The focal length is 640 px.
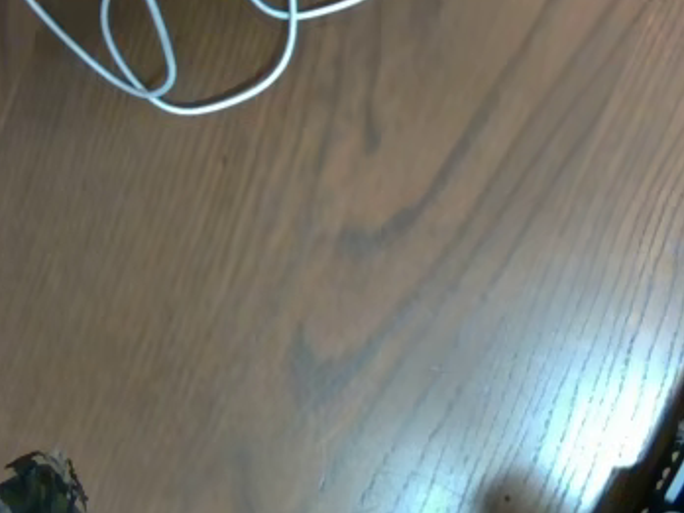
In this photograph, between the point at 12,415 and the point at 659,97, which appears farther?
the point at 12,415

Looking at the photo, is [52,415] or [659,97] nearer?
[659,97]

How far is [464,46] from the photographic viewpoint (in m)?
0.322

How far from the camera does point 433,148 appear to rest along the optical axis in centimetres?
32.6

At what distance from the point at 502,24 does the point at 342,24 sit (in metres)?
0.080

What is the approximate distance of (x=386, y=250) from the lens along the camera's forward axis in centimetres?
33.0

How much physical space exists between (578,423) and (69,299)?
27.7 centimetres

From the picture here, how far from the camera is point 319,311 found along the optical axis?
0.334 meters

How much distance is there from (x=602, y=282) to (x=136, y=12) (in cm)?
27.4

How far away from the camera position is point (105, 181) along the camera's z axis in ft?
1.106

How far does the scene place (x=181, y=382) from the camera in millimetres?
341

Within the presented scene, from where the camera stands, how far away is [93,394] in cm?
34.4

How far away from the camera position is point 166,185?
0.335 m

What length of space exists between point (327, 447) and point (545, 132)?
200 mm

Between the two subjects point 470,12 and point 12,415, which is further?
point 12,415

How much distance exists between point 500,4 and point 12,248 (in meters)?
0.280

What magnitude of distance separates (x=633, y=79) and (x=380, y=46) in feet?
0.422

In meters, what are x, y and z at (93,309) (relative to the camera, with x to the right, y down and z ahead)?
(-0.130, 0.028, 0.341)

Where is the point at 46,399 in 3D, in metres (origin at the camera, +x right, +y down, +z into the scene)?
(-0.158, 0.077, 0.346)

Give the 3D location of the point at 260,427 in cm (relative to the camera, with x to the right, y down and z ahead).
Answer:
(-4.3, 9.2, 34.0)

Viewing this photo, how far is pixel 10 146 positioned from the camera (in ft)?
1.112
